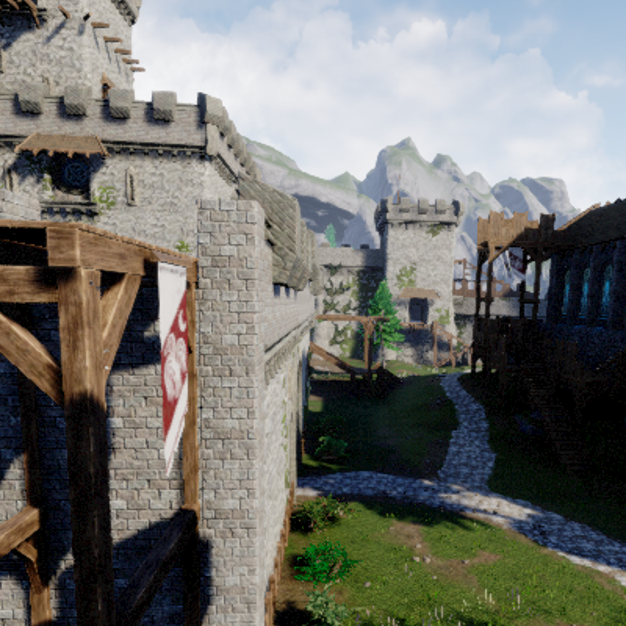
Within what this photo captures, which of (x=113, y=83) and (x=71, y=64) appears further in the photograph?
(x=113, y=83)

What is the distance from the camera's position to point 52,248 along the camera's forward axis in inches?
195

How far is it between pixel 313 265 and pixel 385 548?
1196 cm

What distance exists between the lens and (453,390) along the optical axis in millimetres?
38195

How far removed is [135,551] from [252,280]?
535 cm

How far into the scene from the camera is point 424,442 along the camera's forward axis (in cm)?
3038

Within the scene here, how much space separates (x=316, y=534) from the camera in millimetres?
19470

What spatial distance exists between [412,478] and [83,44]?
4320cm

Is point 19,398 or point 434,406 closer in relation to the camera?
point 19,398

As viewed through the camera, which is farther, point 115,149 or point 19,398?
point 115,149

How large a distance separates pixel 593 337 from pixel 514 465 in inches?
501

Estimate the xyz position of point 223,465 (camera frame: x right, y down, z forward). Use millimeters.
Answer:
(-1586, 2768, 8999)

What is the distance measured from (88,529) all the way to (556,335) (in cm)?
4032

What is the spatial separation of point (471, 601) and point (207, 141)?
1390 inches

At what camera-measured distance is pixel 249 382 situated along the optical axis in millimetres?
8946

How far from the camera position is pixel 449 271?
235 ft

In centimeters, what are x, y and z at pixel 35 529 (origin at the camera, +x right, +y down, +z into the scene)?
(-466, 371, 875)

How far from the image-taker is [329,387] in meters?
51.1

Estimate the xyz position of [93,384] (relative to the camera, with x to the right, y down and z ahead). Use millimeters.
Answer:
(-2131, 731, 5185)

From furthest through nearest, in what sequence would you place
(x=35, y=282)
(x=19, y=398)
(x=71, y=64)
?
1. (x=71, y=64)
2. (x=19, y=398)
3. (x=35, y=282)

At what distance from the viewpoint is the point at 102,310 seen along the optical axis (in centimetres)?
579

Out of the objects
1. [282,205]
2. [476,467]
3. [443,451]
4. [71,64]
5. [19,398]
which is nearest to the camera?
[19,398]

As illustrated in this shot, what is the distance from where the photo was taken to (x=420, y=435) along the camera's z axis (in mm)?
31408
